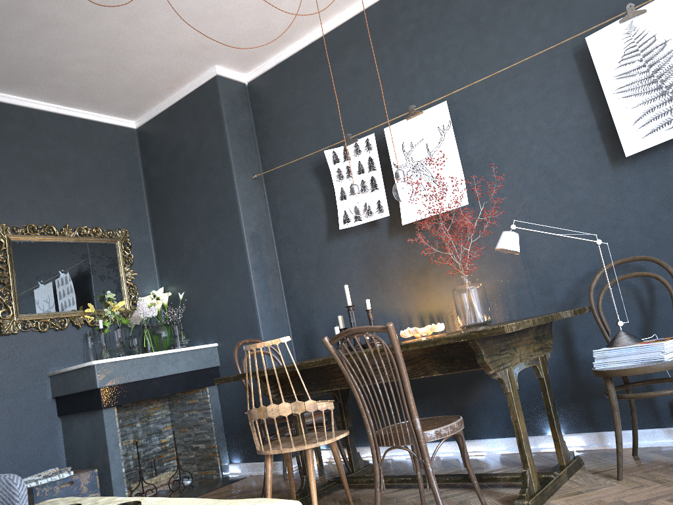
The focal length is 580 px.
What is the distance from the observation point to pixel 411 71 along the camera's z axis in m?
3.72

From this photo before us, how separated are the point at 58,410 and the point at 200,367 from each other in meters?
0.98

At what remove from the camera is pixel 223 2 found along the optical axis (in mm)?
3654

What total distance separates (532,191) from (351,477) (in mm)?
1866

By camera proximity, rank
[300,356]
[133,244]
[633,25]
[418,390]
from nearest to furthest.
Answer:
[633,25], [418,390], [300,356], [133,244]

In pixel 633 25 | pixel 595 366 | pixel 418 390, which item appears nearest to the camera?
pixel 595 366

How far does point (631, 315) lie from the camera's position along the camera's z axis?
2.93 meters

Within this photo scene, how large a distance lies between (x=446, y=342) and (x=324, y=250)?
6.81 ft

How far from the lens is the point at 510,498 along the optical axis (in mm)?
2464

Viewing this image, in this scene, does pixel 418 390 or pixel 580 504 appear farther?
pixel 418 390

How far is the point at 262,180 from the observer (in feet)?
14.9

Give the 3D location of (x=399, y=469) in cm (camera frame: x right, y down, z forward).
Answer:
(37, 122, 342)

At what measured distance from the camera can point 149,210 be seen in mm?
4960

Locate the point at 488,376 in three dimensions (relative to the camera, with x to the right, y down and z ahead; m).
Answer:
(0.89, 0.67, 3.40)

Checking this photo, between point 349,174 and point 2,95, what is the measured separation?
2591 millimetres

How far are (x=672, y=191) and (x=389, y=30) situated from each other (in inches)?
78.8

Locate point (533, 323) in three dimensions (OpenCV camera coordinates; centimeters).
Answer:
(76, 24, 226)

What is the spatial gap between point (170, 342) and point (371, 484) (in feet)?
6.69

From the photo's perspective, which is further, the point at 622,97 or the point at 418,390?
the point at 418,390

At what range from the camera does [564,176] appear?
10.3ft

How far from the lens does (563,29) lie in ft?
10.3

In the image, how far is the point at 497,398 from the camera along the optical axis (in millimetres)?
3365
